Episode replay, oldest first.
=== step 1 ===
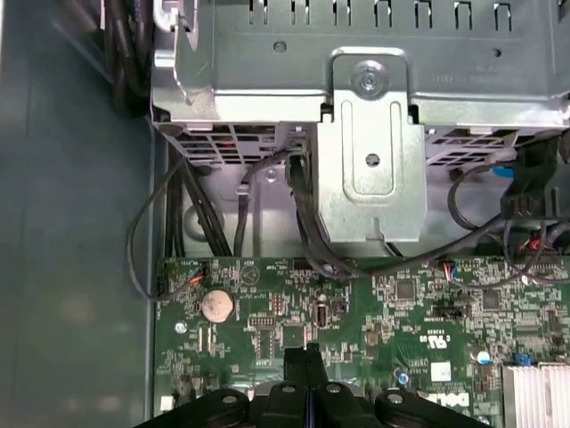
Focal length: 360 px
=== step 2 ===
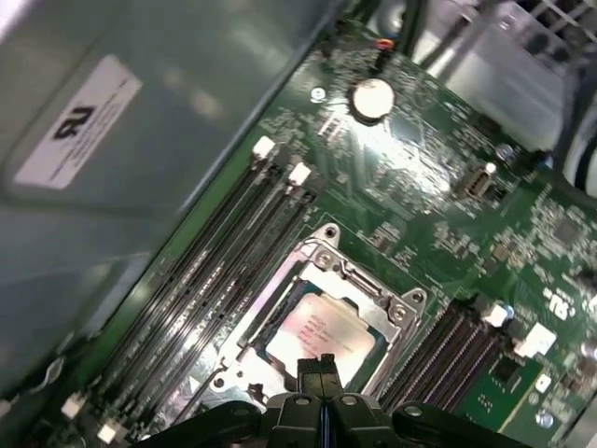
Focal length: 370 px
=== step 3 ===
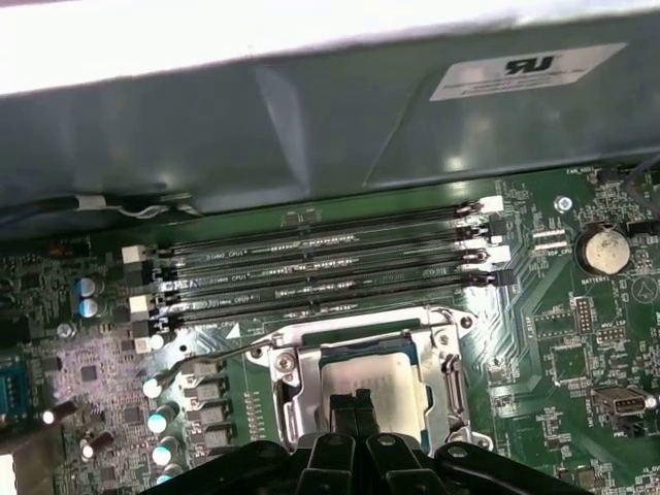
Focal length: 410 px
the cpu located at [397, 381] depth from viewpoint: 17.4 cm.
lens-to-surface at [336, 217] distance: 18.2 cm.
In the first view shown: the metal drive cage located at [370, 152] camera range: 15.5 cm.
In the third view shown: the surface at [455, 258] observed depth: 18.0 cm.
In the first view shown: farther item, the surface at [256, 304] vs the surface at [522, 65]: The surface at [256, 304].
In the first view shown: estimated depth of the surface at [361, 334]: 22.9 cm.
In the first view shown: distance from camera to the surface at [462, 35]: 16.1 cm.
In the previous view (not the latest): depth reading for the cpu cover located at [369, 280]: 18.3 cm.
